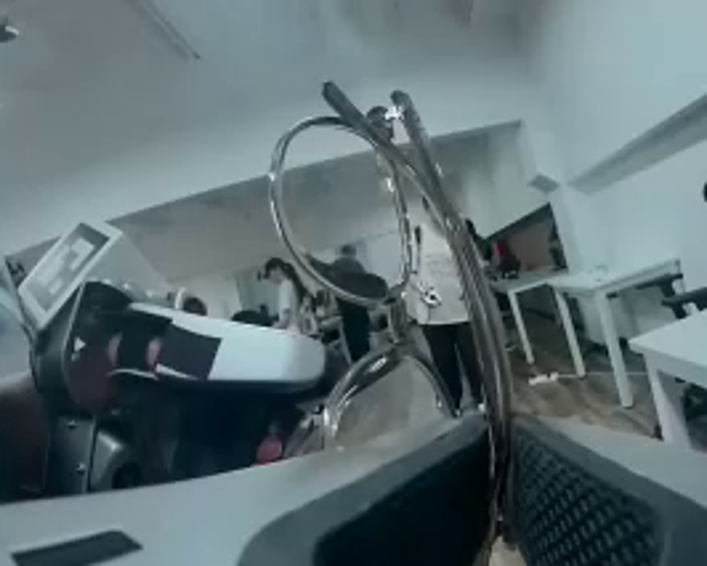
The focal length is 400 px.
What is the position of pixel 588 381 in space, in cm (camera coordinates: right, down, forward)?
(155.4, 73.4, 242.4)

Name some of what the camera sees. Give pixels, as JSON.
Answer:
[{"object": "glasses", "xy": [384, 184]}]

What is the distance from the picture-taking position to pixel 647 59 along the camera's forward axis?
1.37 metres

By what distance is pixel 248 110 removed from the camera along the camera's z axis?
321.4cm

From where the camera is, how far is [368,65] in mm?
3055

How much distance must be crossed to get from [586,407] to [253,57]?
3652 mm

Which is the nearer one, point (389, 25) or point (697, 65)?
point (697, 65)

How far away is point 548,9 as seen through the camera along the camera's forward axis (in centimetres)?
217.7

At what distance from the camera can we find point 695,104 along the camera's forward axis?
1175 millimetres

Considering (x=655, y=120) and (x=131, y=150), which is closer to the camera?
(x=655, y=120)

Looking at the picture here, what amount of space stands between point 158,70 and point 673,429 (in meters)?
4.24

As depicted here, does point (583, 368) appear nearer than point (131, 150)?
Yes

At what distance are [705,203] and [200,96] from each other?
3737 millimetres

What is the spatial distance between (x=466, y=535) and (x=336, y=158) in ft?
10.36

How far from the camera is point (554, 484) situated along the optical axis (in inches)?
3.23

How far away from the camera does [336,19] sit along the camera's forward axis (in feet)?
9.93

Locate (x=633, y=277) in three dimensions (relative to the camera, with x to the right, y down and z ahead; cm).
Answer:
(146.3, 0.8, 178.2)

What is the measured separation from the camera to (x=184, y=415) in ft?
0.70
